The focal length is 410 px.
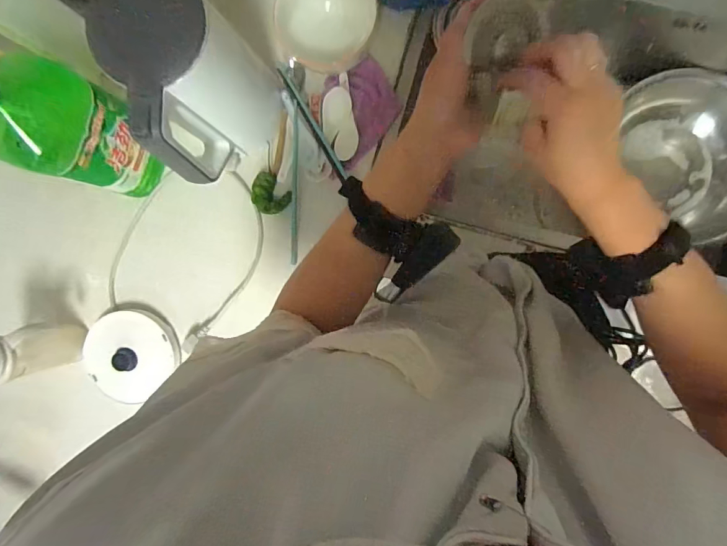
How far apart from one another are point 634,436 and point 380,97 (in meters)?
0.53

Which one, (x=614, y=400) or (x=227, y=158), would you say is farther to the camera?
(x=227, y=158)

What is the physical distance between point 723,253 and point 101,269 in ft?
3.60

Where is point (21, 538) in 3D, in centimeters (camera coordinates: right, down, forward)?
(-11.4, 8.9, 14.3)

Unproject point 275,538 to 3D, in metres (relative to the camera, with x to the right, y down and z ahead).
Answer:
(-0.033, 0.100, 0.155)

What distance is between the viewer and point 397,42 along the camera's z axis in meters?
0.62

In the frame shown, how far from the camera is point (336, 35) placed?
1.973 feet

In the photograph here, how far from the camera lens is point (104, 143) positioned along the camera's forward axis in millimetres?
556

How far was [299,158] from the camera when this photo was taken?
614mm

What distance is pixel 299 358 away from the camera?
0.812 ft

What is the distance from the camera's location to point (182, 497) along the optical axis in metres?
0.16

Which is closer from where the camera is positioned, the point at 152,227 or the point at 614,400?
the point at 614,400

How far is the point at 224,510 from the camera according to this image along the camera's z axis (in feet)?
0.53

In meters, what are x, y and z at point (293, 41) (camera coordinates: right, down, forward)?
(-0.101, -0.340, 0.620)

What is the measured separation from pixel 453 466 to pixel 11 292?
103.4 centimetres

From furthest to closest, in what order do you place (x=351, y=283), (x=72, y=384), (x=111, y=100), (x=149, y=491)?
1. (x=72, y=384)
2. (x=111, y=100)
3. (x=351, y=283)
4. (x=149, y=491)

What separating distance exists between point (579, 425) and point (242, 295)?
0.52m

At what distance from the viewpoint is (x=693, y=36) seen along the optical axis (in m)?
0.64

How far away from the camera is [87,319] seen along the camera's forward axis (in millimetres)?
701

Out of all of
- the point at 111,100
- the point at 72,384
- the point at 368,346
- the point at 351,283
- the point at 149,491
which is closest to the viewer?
the point at 149,491

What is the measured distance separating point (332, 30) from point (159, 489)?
2.017ft

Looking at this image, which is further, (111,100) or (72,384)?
(72,384)

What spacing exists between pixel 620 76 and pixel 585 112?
0.55 meters
